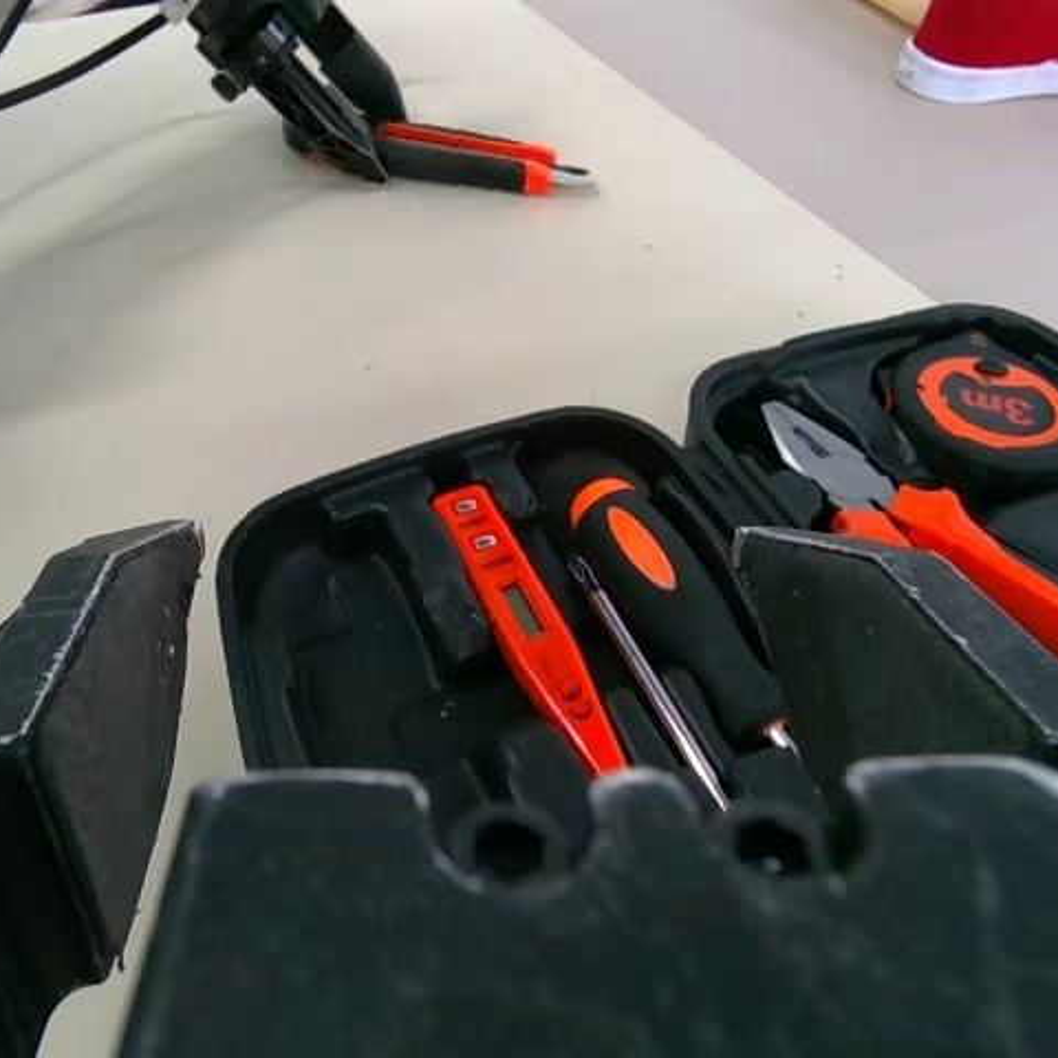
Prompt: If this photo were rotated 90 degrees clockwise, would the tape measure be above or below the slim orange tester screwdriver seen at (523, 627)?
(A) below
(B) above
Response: A

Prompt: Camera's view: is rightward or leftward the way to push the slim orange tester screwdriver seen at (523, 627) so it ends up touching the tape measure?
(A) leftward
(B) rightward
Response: B

